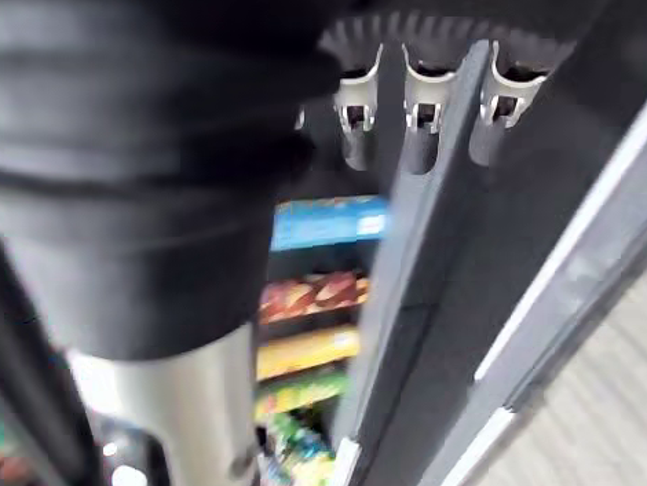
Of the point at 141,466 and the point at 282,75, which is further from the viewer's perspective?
the point at 141,466

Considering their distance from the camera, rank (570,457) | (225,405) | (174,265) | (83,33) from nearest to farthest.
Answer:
(83,33)
(174,265)
(225,405)
(570,457)

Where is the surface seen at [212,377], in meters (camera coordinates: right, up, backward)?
(-0.031, -0.037, -0.119)

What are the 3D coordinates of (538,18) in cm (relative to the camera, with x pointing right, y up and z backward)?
(4.0, 4.2, -7.4)

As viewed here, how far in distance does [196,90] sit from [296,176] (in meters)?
0.034

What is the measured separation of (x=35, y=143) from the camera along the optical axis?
0.083m

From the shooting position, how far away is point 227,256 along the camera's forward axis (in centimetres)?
10.2

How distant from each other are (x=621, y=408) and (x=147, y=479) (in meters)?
0.927

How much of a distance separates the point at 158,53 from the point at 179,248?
40 millimetres

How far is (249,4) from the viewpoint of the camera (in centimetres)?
7.6

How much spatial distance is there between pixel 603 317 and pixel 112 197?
91.5 centimetres

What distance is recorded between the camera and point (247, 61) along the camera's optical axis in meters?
0.080

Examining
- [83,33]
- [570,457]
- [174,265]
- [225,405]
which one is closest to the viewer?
[83,33]

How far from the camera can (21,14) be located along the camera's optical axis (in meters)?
0.069

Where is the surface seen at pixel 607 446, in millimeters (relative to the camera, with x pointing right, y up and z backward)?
(569, -408, -814)

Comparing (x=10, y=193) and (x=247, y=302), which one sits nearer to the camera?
(x=10, y=193)

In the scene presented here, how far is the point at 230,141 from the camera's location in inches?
3.55

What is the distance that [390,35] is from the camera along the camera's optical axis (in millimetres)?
86

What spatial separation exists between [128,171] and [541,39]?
86 mm

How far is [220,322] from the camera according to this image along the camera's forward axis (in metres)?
0.112

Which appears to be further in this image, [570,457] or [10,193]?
[570,457]

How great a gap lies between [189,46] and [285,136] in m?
0.032

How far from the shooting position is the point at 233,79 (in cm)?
8.0
